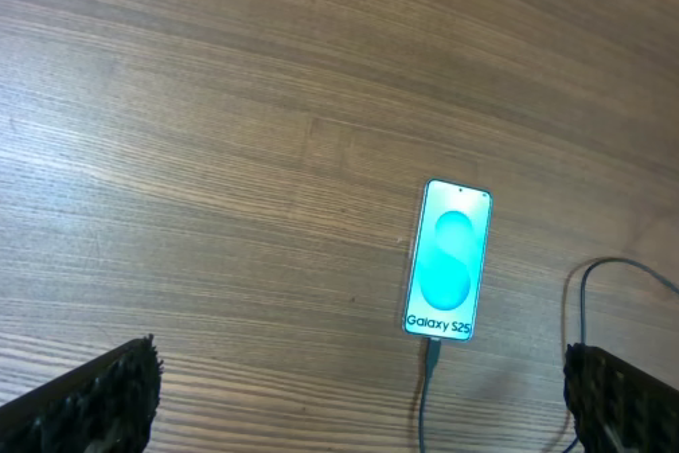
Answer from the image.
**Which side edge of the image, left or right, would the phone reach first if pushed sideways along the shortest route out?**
right

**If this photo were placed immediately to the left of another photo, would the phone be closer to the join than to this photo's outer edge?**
yes

